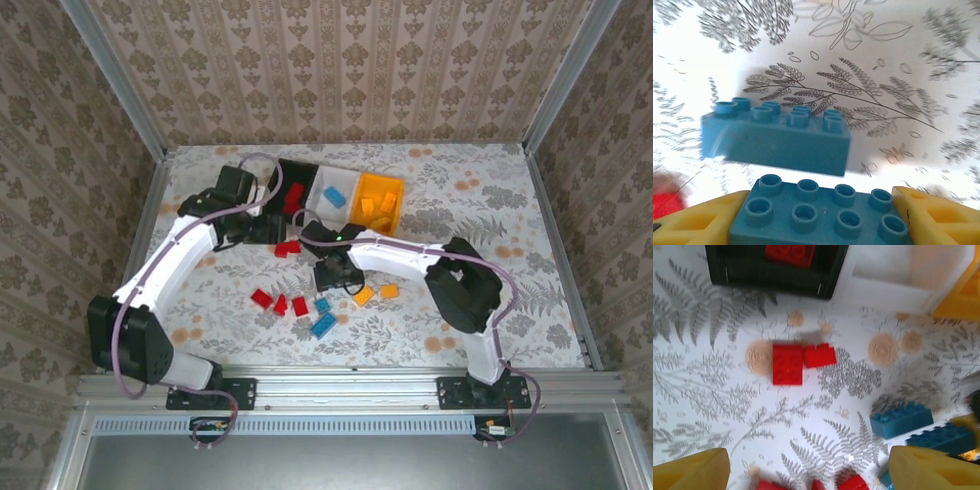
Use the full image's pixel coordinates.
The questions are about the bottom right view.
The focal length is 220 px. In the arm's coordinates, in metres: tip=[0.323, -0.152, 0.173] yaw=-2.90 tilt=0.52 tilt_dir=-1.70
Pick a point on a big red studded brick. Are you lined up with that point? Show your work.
Big red studded brick: at (787, 364)
Going straight down, the gripper lands at: (780, 412)
Gap right in the image ≈ 0.007 m
Gap up in the image ≈ 0.054 m
Image right, in the arm's axes = (cos(yaw), sin(yaw)) = (cos(-2.90), sin(-2.90)) = (-0.971, -0.239)
Image up, in the arm's axes = (-sin(yaw), cos(yaw)) = (0.239, -0.971)
Move = gap right × image right + gap up × image up = 0.007 × (-0.971, -0.239) + 0.054 × (0.239, -0.971) = (0.006, -0.054) m
New position = tip + move = (0.323, -0.152) + (0.006, -0.054) = (0.329, -0.206) m
Distance to move = √(0.006² + (-0.054)²) = 0.054 m
Lined up (within 0.02 m)? 0.054 ≥ 0.02, so no
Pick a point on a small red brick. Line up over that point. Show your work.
Small red brick: at (819, 355)
Going straight down, the gripper lands at: (780, 412)
Gap right in the image ≈ 0.039 m
Gap up in the image ≈ 0.061 m
Image right, in the arm's axes = (cos(yaw), sin(yaw)) = (cos(-2.90), sin(-2.90)) = (-0.971, -0.239)
Image up, in the arm's axes = (-sin(yaw), cos(yaw)) = (0.239, -0.971)
Move = gap right × image right + gap up × image up = 0.039 × (-0.971, -0.239) + 0.061 × (0.239, -0.971) = (-0.023, -0.069) m
New position = tip + move = (0.323, -0.152) + (-0.023, -0.069) = (0.300, -0.221) m
Distance to move = √((-0.023)² + (-0.069)²) = 0.073 m
Lined up before moving (within 0.02 m)? 0.073 ≥ 0.02, so no
